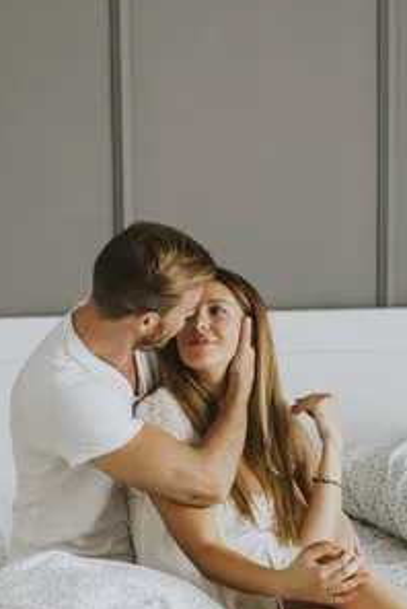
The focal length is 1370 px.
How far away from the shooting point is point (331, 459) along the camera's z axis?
7.74 ft

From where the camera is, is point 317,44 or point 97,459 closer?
point 97,459

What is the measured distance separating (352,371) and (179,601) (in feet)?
4.71

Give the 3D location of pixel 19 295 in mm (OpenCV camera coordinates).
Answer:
(-444, -22, 3304)

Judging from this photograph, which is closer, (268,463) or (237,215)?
(268,463)

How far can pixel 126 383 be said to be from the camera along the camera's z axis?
222cm

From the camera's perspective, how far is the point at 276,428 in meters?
2.40

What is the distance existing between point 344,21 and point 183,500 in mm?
1608

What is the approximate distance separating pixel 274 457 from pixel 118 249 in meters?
0.50

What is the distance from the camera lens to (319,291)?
11.1ft

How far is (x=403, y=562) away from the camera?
2777 mm

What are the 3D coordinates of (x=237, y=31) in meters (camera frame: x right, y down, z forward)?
(0.08, -0.66, 3.32)

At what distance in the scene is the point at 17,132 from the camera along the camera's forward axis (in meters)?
3.28

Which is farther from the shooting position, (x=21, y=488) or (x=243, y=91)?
(x=243, y=91)

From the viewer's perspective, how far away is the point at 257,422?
93.5 inches

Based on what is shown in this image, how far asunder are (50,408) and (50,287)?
121 centimetres

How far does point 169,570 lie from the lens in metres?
2.18

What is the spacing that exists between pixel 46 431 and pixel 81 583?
288mm

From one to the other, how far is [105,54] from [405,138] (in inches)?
30.1

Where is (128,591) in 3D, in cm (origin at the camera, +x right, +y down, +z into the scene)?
(-11, 41, 196)

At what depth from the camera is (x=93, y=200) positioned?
3.30 m
